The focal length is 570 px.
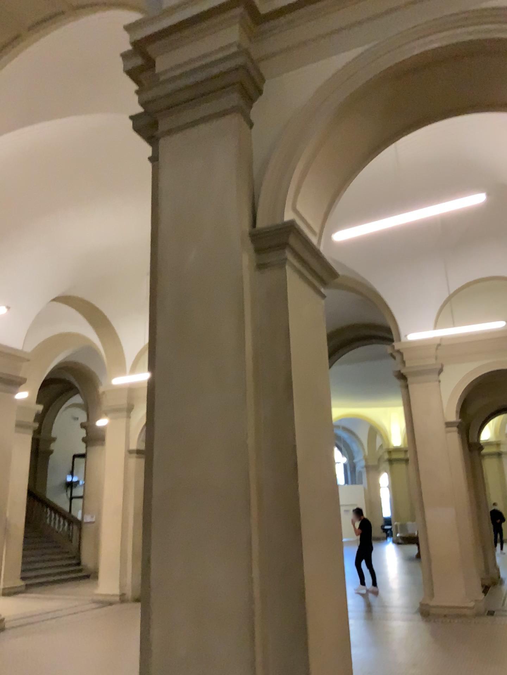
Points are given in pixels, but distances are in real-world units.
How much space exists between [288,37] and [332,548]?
9.61ft

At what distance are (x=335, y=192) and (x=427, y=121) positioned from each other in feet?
2.34

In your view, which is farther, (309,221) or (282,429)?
(309,221)

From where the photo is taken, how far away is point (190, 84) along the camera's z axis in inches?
135

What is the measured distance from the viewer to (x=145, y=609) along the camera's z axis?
269 centimetres

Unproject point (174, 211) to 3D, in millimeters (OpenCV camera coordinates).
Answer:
(-452, -691, 3273)

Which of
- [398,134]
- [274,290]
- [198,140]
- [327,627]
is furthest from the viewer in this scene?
[398,134]

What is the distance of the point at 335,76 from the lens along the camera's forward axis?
10.4 ft

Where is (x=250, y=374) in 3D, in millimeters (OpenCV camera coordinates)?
(-8, 227, 2916)

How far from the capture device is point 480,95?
334 centimetres

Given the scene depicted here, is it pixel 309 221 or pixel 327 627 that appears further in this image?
pixel 309 221

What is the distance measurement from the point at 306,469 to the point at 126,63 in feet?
9.37

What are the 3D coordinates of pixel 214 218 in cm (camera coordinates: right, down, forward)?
(-21, -61, 310)

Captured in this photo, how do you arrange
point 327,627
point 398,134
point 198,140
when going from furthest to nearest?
point 398,134
point 198,140
point 327,627

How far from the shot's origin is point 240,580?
2.53 metres

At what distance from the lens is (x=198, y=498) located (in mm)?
2701

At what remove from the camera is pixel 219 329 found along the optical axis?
2896mm

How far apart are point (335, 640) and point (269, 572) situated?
52 centimetres

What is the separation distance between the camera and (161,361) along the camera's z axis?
121 inches

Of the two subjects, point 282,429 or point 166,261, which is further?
point 166,261

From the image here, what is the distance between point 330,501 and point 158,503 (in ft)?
2.77

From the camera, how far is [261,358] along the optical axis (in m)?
2.97

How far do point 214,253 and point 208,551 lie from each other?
1497 mm
